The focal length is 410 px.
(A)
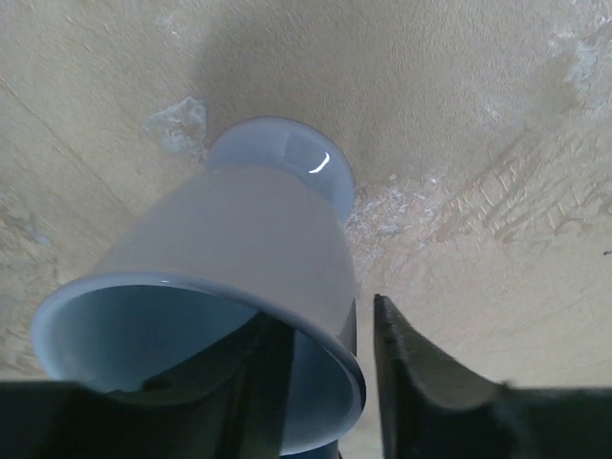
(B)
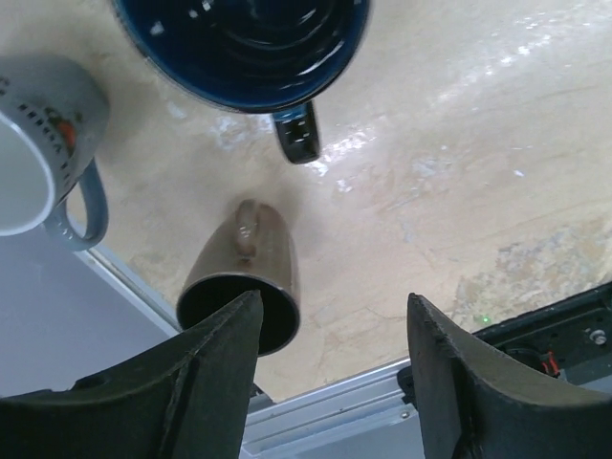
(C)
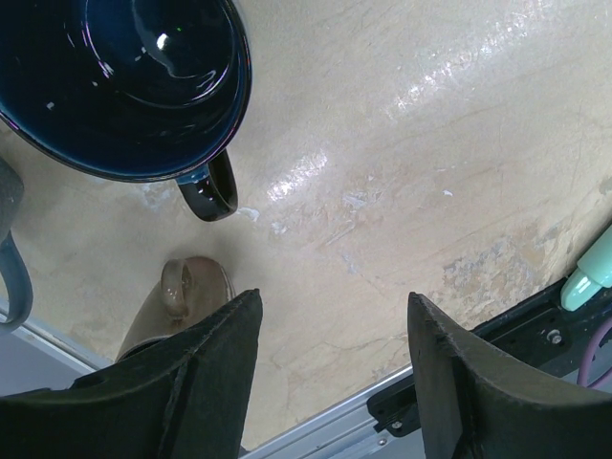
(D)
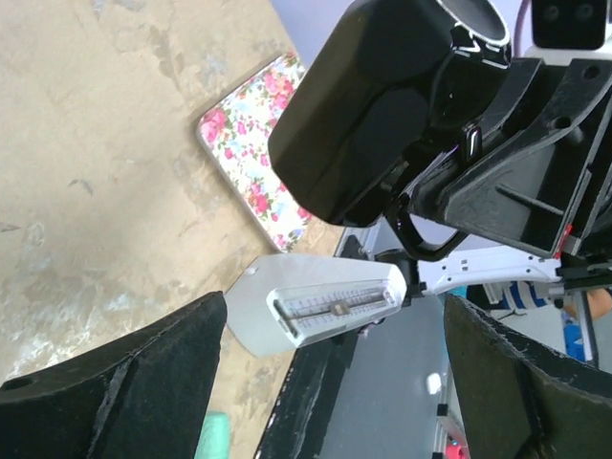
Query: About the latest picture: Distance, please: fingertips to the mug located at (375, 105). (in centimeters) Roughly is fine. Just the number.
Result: 8
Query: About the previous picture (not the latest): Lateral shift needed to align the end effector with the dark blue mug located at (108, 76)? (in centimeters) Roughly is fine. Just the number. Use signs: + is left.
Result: 12
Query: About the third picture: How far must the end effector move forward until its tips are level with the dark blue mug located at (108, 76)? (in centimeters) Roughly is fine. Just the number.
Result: 12
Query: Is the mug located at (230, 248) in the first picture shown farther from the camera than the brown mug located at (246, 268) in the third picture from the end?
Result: No
